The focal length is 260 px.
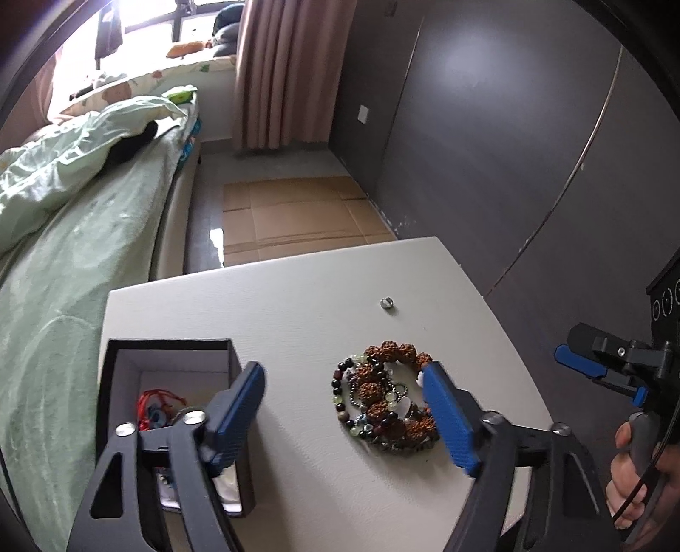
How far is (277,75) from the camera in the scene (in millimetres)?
961

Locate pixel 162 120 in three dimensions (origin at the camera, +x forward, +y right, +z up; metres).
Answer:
(0.540, -0.570, 0.555)

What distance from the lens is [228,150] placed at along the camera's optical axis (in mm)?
1330

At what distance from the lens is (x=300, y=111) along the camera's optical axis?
1.216 m

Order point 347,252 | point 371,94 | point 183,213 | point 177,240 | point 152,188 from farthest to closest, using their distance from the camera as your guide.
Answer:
point 371,94 > point 183,213 > point 177,240 > point 152,188 > point 347,252

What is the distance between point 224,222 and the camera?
3.128 ft

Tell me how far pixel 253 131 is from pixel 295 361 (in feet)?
4.788

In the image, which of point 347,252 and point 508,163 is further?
point 508,163

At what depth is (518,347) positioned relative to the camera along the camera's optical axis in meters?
0.578

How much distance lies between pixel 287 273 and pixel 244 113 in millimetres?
1368

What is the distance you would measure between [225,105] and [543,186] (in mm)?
1555

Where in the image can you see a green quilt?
[64,238]

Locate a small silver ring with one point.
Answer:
(387,302)

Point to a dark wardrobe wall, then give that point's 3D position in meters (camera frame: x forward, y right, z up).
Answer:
[489, 149], at (0.538, 0.393, 0.390)

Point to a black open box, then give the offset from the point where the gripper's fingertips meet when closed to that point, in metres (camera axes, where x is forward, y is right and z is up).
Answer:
(170, 408), offset (0.025, -0.131, -0.052)

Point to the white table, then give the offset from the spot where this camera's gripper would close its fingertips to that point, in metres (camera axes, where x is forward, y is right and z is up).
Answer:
(298, 306), offset (0.121, -0.042, 0.024)

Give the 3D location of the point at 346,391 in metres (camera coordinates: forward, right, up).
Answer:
(0.208, 0.003, -0.080)

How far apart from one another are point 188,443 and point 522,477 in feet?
0.923

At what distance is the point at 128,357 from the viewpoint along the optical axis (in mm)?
148

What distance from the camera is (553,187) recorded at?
40.2 cm

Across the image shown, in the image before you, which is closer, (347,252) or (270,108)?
(347,252)

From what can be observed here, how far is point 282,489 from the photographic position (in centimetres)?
14.9
